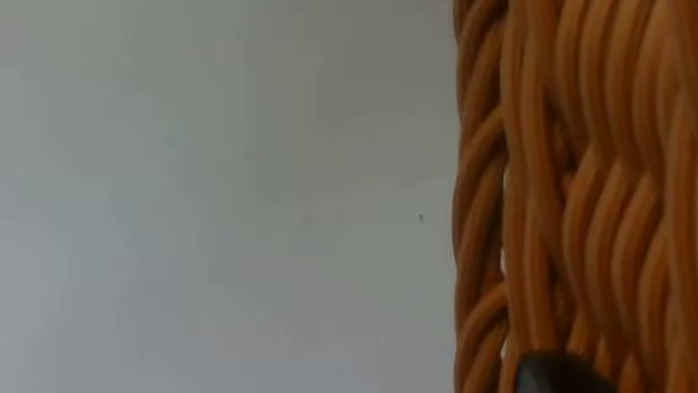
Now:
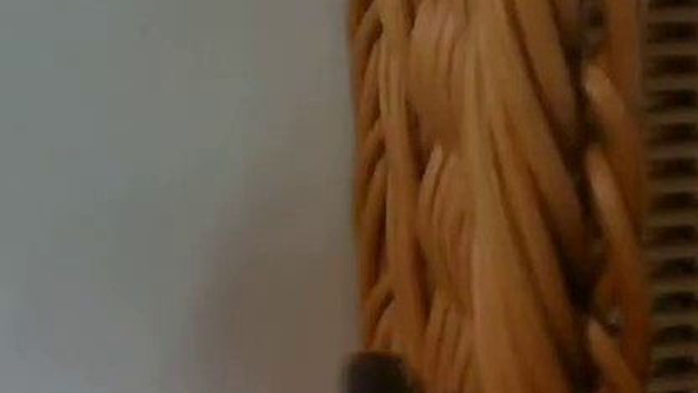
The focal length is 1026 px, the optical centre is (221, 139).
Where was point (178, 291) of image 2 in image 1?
[452, 138]
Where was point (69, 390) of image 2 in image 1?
[409, 160]
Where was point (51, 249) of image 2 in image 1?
[416, 101]
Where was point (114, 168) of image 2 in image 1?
[443, 79]
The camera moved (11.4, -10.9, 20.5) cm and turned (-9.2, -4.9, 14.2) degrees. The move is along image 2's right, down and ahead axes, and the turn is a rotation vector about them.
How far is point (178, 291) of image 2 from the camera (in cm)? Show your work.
Match in image 1: (452, 138)
Lens distortion: small
Without the rotation = (452, 138) rotated by (9.2, 4.9, -14.2) degrees = (522, -99)
Shift in y = -99 - 291 = -390 px
Pixels from centre = -99 - 139 = -238 px
Depth = (focal length * move down - pixels from centre * move ahead) / shift = (1026 * (-10.9) - (-238) * 20.5) / (-390) = (-11183.4 - (-4879)) / (-390) = -6304.4 / (-390) = 16.2 cm
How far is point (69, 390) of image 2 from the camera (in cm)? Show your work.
Match in image 1: (409, 160)
Lens distortion: small
Without the rotation = (409, 160) rotated by (9.2, 4.9, -14.2) degrees = (482, -65)
Shift in y = -65 - 390 = -455 px
Pixels from centre = -65 - 139 = -204 px
Depth = (focal length * move down - pixels from centre * move ahead) / shift = (1026 * (-10.9) - (-204) * 20.5) / (-455) = (-11183.4 - (-4182)) / (-455) = -7001.4 / (-455) = 15.4 cm
